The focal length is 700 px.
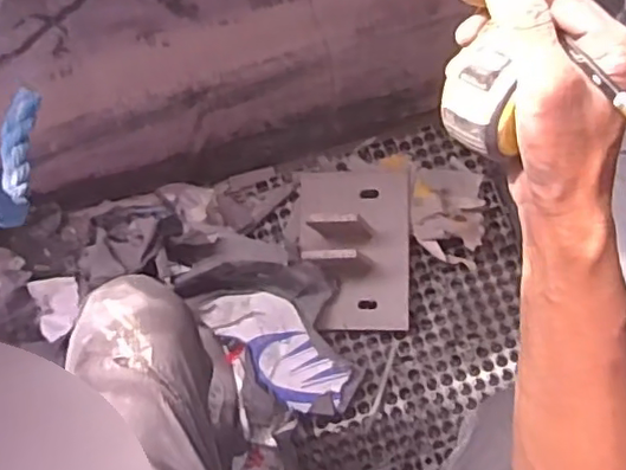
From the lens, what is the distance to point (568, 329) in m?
0.381

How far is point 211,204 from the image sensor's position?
1.116m

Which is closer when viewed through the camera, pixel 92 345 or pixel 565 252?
pixel 565 252

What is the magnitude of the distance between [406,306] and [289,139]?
1.151 ft

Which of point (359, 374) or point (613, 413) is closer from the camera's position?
point (613, 413)

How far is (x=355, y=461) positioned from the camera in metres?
1.070

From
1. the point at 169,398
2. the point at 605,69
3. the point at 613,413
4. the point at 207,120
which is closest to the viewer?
the point at 605,69

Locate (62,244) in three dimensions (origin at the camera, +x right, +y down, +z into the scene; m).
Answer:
(-0.381, 0.015, 1.092)

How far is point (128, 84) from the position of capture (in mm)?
952

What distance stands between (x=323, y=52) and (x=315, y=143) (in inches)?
10.15

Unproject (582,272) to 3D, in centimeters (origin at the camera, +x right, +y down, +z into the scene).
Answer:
(14.6, 2.1, 36.7)

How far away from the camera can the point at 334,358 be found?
1064mm

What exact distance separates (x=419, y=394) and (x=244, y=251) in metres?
0.357

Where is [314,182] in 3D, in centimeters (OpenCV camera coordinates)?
(0.4, -8.7, 118.3)

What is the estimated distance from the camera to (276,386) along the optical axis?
3.447ft

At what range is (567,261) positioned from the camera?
37.1cm

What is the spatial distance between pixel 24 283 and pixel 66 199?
5.74 inches

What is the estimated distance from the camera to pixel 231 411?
3.432ft

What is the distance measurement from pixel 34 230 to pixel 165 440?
63.1 cm

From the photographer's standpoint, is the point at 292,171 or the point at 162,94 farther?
the point at 292,171

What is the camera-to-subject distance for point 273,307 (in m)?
1.059

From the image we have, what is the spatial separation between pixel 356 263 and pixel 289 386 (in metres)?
0.218

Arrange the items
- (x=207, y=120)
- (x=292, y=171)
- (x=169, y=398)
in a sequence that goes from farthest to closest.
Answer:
(x=292, y=171) > (x=207, y=120) > (x=169, y=398)
